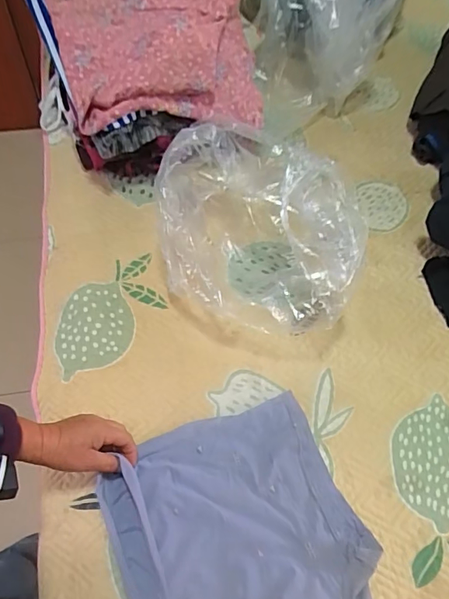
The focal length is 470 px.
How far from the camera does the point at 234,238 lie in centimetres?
79.8

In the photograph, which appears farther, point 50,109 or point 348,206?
point 50,109

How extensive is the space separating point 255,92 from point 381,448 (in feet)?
1.987

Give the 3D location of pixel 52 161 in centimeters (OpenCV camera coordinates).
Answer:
(-31.9, -23.1, 94.1)

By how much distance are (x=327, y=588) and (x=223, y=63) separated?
77.7 cm

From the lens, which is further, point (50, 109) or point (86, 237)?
point (50, 109)

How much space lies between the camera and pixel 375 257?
79.0cm

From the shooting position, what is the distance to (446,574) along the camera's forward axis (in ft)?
1.636

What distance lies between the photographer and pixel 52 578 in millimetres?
482

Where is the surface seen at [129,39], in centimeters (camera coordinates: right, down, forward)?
(-14.6, -36.6, 81.7)

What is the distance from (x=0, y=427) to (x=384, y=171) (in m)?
0.768

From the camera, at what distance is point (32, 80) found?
1859mm

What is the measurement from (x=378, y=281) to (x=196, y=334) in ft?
0.973

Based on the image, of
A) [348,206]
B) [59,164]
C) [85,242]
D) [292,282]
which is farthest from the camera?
[59,164]

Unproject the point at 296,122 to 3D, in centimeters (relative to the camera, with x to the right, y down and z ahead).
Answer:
(12.9, -30.4, 99.2)

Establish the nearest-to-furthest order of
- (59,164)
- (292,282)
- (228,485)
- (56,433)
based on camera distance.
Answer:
(56,433) < (228,485) < (292,282) < (59,164)

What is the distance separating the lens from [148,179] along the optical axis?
89.1cm

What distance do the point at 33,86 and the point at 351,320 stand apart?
1.632 metres

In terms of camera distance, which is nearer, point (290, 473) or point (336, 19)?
point (290, 473)

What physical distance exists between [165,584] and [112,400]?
0.241 metres

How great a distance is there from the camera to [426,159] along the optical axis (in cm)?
93.1

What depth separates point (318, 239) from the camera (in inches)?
24.78

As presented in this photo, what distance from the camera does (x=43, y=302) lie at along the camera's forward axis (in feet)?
2.376
